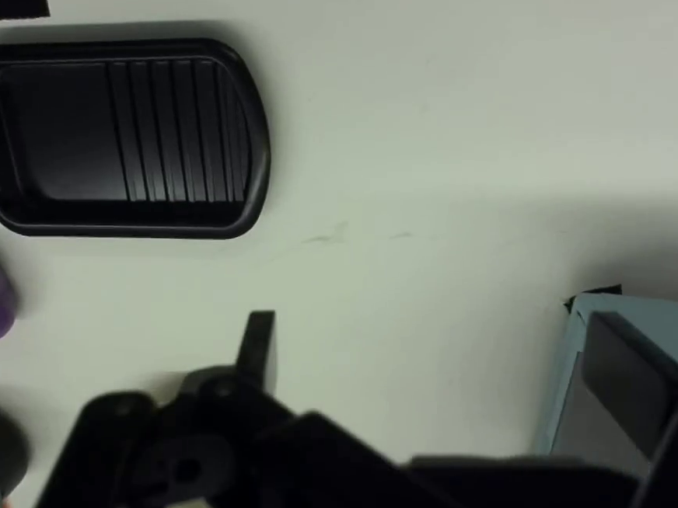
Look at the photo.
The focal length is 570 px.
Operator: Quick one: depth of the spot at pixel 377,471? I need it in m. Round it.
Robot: Maybe 0.09m.
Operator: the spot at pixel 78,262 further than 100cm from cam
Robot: No.
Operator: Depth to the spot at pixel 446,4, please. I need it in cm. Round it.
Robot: 40cm, roughly.
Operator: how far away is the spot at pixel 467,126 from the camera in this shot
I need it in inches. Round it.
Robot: It's about 17in away.
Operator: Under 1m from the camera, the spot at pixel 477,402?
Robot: Yes.
